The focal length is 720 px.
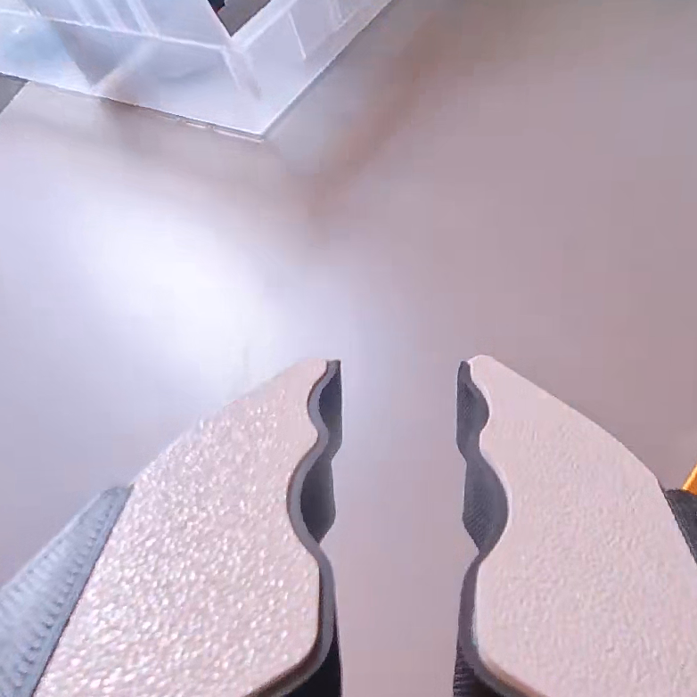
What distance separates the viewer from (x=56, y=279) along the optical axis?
35.3 cm

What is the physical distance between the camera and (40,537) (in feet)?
0.852

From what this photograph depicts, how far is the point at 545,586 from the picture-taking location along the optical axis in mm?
76

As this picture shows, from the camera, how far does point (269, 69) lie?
1.173 feet

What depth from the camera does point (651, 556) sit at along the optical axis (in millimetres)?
80

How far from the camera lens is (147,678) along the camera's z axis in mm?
68
